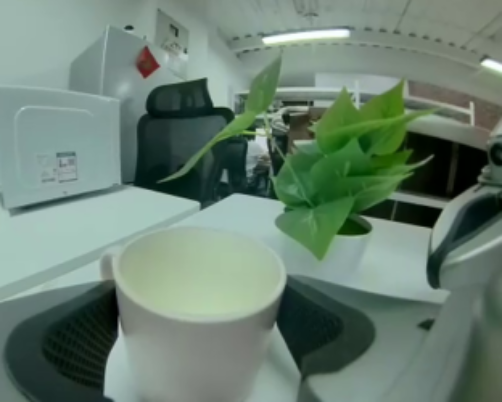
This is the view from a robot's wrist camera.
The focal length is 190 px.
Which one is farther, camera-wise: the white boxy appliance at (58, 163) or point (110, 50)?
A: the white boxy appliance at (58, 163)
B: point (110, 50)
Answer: B
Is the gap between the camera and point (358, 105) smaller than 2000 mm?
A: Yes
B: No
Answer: B
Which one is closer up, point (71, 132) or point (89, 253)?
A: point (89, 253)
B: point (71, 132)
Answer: A
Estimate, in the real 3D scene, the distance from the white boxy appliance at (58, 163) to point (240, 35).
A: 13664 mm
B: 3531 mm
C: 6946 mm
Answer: B
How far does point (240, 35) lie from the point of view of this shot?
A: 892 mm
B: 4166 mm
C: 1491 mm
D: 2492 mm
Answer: D
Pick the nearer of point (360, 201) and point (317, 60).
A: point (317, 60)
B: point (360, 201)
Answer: B
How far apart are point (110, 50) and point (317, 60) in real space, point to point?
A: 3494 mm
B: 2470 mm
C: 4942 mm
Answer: A
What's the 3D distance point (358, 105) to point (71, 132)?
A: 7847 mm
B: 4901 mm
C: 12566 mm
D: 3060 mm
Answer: D
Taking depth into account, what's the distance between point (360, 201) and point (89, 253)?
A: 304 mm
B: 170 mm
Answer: A
